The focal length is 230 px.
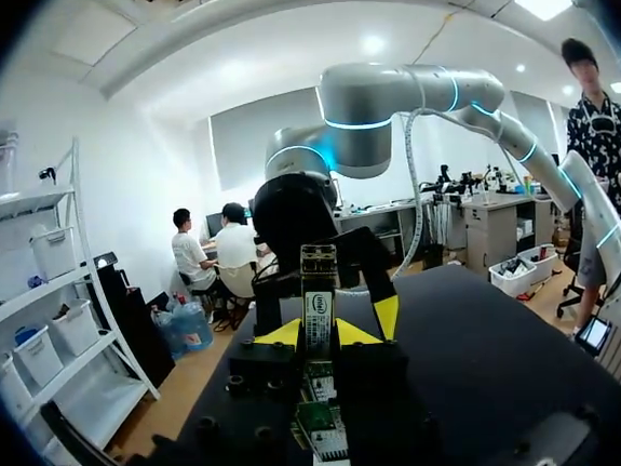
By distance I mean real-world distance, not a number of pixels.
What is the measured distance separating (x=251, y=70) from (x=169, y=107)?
116.7 cm

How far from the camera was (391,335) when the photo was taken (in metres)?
0.151

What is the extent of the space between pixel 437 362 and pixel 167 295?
8.408ft

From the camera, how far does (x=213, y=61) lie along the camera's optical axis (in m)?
1.662

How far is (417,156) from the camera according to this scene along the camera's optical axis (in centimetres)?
269.3

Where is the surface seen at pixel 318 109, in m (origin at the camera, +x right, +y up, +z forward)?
(0.092, 1.662, 2.751)

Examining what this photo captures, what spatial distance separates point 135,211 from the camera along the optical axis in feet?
5.982

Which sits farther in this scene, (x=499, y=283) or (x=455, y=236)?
(x=455, y=236)

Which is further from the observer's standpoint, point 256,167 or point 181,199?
point 256,167

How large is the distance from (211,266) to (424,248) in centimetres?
226.9

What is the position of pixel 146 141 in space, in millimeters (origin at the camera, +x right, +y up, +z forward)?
(-1942, 1083, 2003)

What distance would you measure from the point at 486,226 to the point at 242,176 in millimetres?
2941

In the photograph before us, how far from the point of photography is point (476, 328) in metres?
0.329

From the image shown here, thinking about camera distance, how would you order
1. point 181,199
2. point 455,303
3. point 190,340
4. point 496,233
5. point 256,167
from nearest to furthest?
point 455,303 < point 496,233 < point 190,340 < point 181,199 < point 256,167

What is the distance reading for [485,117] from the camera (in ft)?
1.228

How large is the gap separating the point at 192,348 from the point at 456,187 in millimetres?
2802

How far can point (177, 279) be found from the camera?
230.3 cm

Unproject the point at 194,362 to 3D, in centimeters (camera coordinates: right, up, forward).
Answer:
(-94.9, -104.7, 145.6)

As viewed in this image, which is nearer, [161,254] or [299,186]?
[299,186]

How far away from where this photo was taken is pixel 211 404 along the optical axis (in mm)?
284

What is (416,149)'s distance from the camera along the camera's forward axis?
2.681m

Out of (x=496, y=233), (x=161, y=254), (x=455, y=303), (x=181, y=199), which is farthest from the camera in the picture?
(x=181, y=199)

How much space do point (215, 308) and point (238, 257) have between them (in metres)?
0.881
